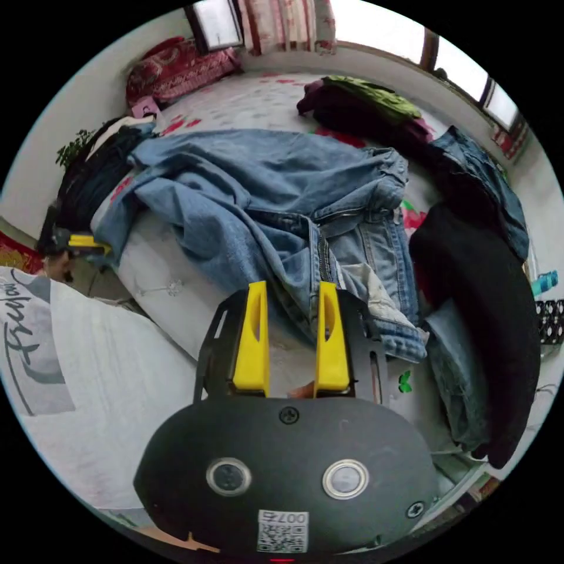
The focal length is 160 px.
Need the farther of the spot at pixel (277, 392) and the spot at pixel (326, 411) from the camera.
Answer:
The spot at pixel (277, 392)
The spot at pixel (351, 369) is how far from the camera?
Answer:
6.2 centimetres
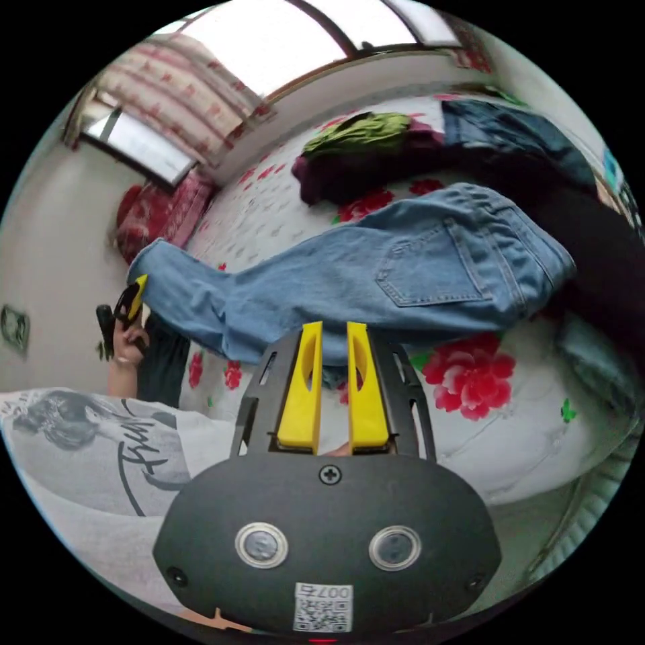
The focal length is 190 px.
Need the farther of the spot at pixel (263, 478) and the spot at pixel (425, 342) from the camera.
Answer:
The spot at pixel (425, 342)
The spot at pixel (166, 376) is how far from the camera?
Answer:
57.8 centimetres
